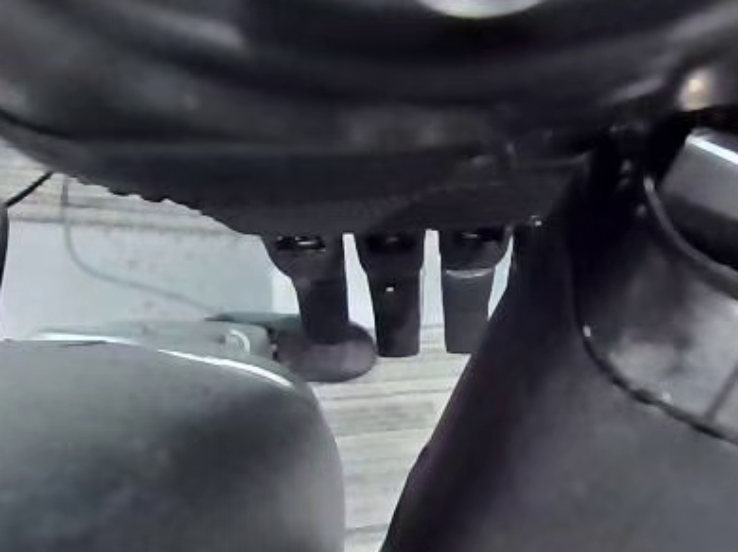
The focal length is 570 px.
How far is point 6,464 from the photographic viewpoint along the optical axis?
7.3 cm

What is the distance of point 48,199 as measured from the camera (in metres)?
0.63

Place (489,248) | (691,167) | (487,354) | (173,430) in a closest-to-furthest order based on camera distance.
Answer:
(691,167), (487,354), (173,430), (489,248)

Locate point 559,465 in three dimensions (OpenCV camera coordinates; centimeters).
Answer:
(2.0, 2.1, 5.8)

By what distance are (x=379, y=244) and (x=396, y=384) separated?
53.0 centimetres

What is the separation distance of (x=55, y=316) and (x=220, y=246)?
0.17 meters

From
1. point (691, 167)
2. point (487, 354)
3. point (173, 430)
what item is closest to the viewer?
point (691, 167)

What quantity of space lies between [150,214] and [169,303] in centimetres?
9.2

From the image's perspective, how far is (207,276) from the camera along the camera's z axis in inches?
25.03

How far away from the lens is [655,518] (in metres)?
0.05

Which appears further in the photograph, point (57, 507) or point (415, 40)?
point (57, 507)

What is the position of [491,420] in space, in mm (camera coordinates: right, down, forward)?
(15, 18, 66)

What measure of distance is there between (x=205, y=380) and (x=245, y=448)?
19 millimetres

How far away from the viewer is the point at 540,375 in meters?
0.06

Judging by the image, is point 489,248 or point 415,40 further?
point 489,248

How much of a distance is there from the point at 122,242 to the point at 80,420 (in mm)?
581

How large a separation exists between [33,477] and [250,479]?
3.9 cm

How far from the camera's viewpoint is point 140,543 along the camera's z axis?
78 mm

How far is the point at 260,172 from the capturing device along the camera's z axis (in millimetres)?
69

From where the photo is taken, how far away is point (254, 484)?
0.343 ft

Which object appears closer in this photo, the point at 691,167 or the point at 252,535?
the point at 691,167

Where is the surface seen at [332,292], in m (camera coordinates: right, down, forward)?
(-0.010, 0.005, 0.163)

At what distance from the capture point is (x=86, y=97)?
59 mm
